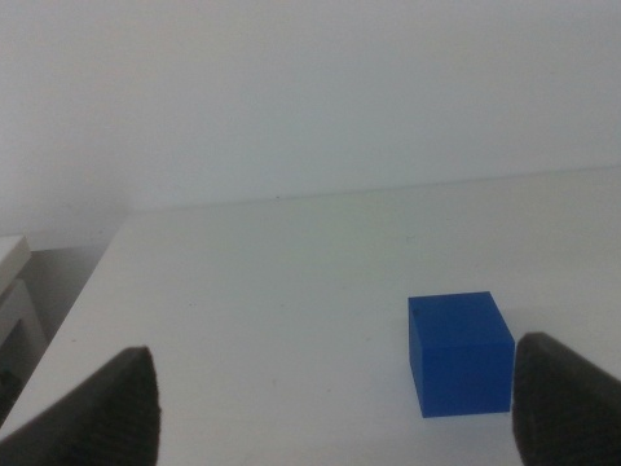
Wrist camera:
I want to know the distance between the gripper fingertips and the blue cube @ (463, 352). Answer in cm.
The blue cube @ (463, 352) is 22.1 cm away.
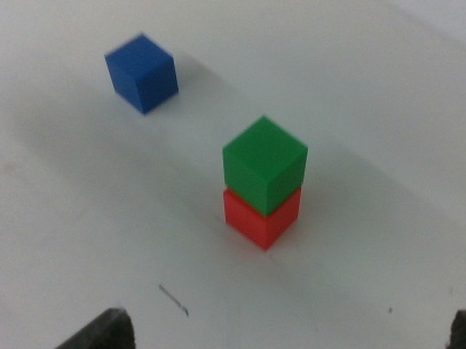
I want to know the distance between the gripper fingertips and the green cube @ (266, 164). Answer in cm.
The green cube @ (266, 164) is 29.7 cm away.
